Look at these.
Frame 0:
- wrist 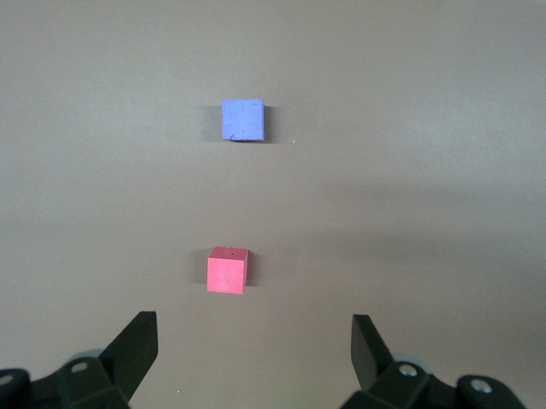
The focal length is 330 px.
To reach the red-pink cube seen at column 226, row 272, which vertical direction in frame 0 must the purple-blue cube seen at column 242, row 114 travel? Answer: down
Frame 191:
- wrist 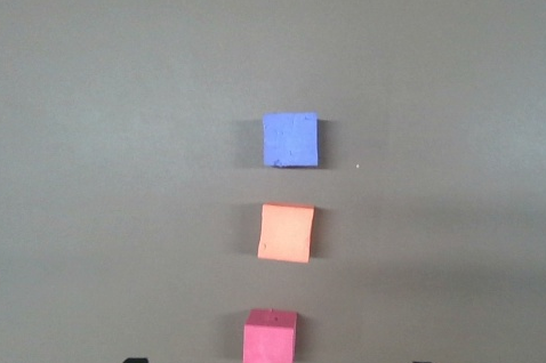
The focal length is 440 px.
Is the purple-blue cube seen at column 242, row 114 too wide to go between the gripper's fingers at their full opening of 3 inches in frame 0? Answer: no
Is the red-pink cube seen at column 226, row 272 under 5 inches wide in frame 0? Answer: yes
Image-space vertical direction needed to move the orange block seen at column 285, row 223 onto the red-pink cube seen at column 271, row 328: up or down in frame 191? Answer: down
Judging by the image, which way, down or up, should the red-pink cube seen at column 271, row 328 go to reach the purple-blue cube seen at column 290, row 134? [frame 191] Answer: up
